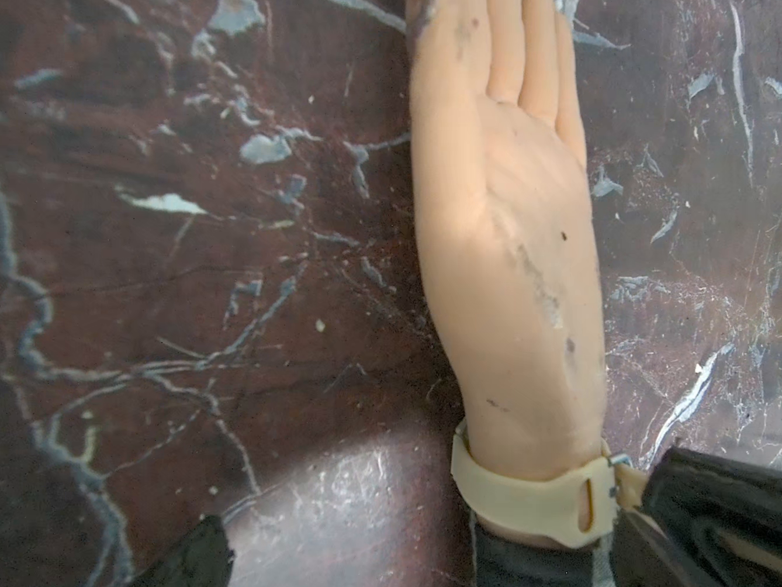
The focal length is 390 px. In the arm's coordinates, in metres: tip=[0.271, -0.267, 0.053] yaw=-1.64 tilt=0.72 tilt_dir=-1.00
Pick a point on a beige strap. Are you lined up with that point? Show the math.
Beige strap: at (527, 507)
Spot straight below the gripper: (350, 469)
Offset right in the picture ~ 0.033 m
Offset up in the picture ~ -0.003 m
Picture right, in the arm's axes = (cos(yaw), sin(yaw)) = (cos(-1.64), sin(-1.64)) = (-0.069, -0.998)
Picture up, in the arm's axes = (-sin(yaw), cos(yaw)) = (0.998, -0.069)
Move = offset right * picture right + offset up * picture up = 0.033 * (-0.069, -0.998) + (-0.003) * (0.998, -0.069) = (-0.005, -0.033) m
Goal = tip + move = (0.271, -0.267) + (-0.005, -0.033) = (0.266, -0.300) m
Distance to move = sqrt((-0.005)**2 + (-0.033)**2) = 0.033 m
Lined up (within 0.02 m)? 0.033 >= 0.02, so no
